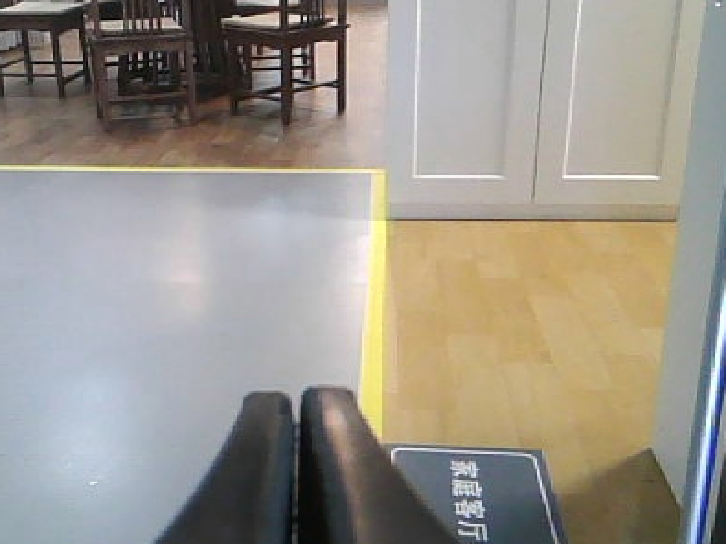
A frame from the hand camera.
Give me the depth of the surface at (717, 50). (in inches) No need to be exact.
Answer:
57
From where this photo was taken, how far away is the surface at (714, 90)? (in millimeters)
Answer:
1469
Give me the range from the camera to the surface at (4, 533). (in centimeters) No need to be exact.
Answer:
157
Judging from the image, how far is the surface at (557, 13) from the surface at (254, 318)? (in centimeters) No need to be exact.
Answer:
138
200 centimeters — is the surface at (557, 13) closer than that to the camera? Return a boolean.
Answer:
false
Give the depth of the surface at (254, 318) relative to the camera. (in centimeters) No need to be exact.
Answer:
231
